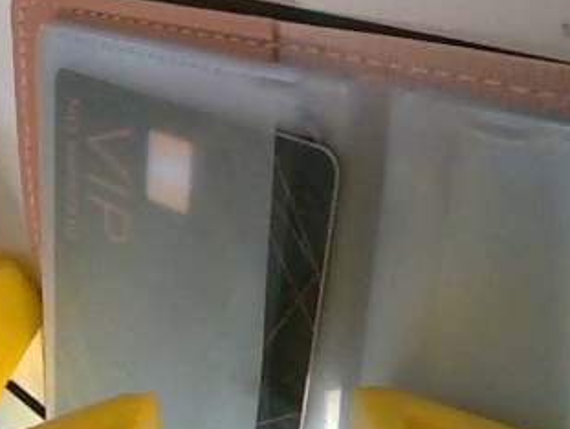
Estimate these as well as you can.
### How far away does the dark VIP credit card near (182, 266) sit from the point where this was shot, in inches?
It's about 4 in away.

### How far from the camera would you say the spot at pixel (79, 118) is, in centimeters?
Close to 11 cm.

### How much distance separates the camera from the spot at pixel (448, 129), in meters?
Estimated at 0.08 m.

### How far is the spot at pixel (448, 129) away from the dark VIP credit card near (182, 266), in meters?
The distance is about 0.05 m.

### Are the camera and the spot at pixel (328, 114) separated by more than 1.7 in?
Yep

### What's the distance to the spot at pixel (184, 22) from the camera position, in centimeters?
It's roughly 11 cm from the lens.

